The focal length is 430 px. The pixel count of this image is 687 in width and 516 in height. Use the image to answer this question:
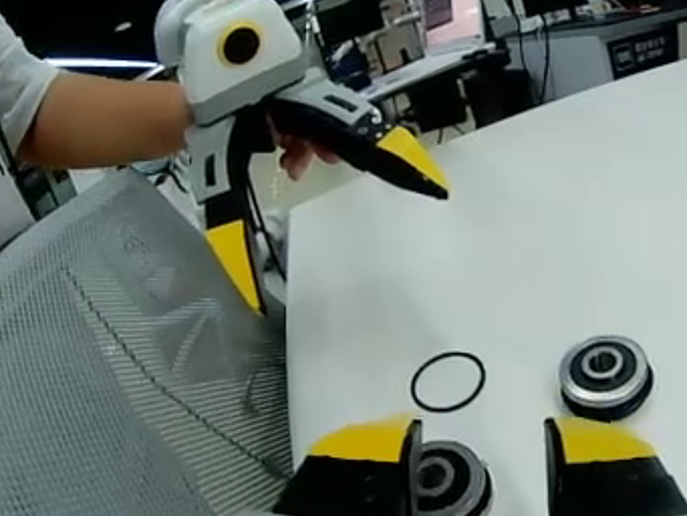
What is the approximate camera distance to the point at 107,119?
322 mm

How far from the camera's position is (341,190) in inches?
24.93

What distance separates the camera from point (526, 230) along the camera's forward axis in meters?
0.323

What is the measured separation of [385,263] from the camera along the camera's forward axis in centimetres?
38.0

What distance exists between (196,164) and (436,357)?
182 mm

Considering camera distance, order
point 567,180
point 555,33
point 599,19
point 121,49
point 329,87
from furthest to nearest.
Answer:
point 121,49, point 555,33, point 599,19, point 567,180, point 329,87

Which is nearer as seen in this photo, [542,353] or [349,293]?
[542,353]

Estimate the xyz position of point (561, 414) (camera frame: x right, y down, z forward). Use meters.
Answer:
(0.097, 0.076, 0.173)

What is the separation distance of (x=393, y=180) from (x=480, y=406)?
0.130 m

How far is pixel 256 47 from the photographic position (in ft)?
0.737

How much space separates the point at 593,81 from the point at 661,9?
58.0cm

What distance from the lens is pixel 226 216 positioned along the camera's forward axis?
0.214 meters

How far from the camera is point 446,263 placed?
0.335 metres

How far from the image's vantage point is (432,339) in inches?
10.42

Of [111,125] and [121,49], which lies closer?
[111,125]

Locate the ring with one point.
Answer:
[450, 381]

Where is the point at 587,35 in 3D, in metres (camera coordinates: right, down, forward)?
(1.108, -1.076, 1.594)

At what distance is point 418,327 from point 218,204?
15.0cm
